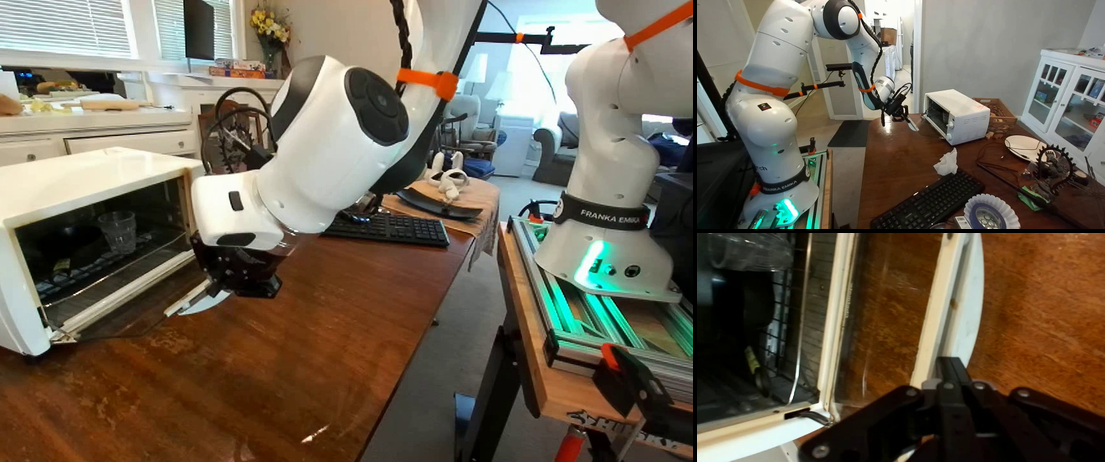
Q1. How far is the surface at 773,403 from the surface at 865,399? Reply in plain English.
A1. Just about 10.0 cm.

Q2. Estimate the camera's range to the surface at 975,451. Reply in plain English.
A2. About 7.8 cm from the camera.

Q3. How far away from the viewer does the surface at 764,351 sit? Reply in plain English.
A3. I'd say 36.1 cm.

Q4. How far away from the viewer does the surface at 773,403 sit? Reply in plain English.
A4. Close to 28.9 cm.

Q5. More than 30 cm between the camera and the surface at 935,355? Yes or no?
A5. No.

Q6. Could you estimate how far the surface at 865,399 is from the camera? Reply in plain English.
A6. Somewhere near 31.4 cm.

